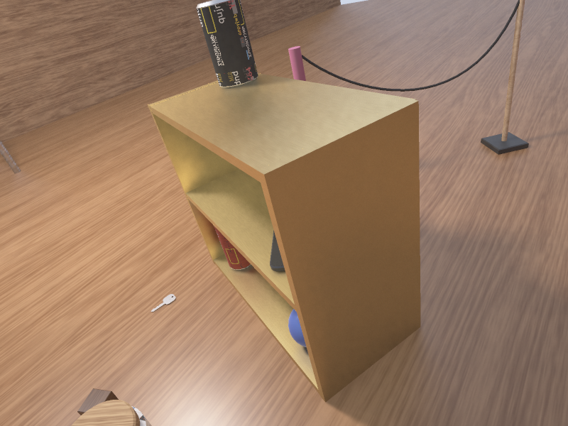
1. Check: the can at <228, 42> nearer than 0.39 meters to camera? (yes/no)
No
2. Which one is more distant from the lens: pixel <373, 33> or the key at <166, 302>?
pixel <373, 33>
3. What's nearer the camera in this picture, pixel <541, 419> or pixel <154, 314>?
pixel <541, 419>
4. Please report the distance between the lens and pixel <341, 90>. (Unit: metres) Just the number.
0.453
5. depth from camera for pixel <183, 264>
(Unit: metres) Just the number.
0.811
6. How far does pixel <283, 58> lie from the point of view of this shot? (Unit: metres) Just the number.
2.526
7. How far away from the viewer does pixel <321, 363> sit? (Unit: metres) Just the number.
0.451
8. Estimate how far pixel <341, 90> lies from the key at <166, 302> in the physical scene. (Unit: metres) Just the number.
0.515
